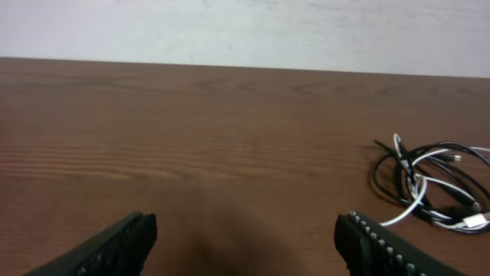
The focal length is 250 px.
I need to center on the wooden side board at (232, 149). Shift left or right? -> left
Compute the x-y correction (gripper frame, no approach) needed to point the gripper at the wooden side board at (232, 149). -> 2.0 centimeters left; 9.9 centimeters down
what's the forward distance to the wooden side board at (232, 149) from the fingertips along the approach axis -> 24.1 centimeters
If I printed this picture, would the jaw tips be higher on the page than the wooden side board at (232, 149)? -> no
